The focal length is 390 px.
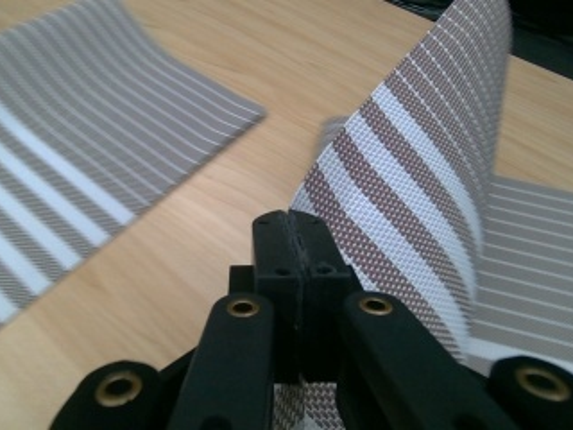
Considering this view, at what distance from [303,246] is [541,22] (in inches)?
90.09

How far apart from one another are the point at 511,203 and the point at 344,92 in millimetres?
173

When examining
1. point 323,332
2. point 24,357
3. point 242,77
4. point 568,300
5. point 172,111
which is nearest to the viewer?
point 323,332

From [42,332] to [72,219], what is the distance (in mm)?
78

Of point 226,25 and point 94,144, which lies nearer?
point 94,144

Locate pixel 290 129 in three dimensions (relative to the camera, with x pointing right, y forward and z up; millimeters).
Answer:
(3, 340, 74)

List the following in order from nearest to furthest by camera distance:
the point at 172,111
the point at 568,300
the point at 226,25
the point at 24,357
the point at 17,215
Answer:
the point at 24,357 < the point at 17,215 < the point at 568,300 < the point at 172,111 < the point at 226,25

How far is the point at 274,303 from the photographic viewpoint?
78 millimetres

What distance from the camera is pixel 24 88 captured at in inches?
12.05

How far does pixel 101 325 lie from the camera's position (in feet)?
0.72

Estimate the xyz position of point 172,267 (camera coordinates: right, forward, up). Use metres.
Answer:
(-0.074, 0.248, -0.034)

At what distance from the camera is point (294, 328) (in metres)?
0.08

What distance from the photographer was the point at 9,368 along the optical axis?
200 mm

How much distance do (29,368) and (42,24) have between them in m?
0.29

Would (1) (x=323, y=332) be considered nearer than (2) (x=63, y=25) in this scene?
Yes

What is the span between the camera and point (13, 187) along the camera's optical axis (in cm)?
26.2

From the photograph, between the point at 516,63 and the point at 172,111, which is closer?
the point at 172,111

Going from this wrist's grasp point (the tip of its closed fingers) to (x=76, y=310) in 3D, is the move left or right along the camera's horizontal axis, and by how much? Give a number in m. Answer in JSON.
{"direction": "left", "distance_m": 0.126}

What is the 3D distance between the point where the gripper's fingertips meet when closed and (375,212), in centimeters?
5.0

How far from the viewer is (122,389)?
5.6 cm

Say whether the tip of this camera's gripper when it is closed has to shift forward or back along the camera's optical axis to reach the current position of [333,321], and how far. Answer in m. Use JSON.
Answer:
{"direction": "back", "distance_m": 0.033}

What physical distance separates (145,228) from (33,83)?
6.89 inches

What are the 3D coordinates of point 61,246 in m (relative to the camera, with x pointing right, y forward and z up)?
(-0.148, 0.244, -0.021)

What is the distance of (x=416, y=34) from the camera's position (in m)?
0.46

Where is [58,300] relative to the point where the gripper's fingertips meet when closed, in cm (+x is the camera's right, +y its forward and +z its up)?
(-13.8, 11.2, -4.5)

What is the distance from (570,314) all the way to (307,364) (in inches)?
10.61

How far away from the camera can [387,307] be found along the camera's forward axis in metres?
0.07
